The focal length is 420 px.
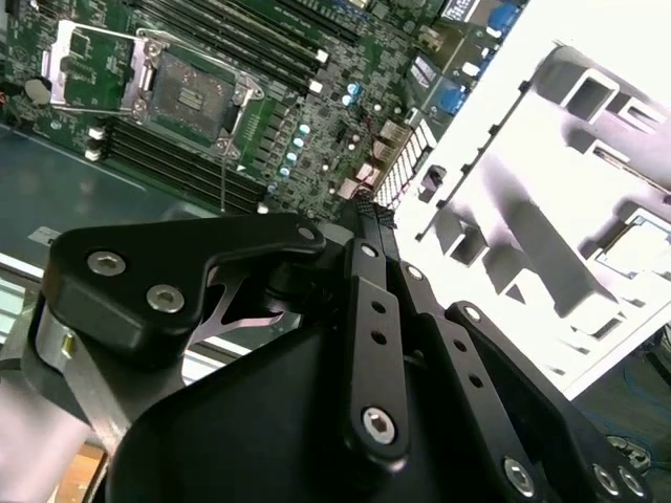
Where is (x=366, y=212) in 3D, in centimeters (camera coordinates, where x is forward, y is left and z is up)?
(15.3, -1.2, 1.4)

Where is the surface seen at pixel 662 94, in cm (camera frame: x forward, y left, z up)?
(32.8, -26.2, 12.4)

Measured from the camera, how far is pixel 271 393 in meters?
0.068

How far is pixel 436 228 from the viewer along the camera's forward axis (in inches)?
15.75

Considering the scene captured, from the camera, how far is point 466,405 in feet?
0.246

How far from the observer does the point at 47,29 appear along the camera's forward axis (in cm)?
31.2

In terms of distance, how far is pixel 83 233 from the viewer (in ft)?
0.254

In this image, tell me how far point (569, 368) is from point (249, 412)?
535mm

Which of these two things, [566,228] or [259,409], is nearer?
[259,409]

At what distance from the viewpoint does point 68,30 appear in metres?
0.264

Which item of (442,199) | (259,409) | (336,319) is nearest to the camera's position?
(259,409)

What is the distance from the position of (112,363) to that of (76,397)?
0.013 m

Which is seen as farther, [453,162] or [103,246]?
[453,162]

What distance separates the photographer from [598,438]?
86mm

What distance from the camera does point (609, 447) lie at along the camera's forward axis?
0.278 ft

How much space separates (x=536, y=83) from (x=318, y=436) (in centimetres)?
34.9

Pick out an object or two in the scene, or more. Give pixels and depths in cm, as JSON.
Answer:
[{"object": "socket", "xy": [189, 94], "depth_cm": 32.9}, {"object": "fixture", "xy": [545, 210], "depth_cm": 38.2}]

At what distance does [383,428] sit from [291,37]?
1.001 ft
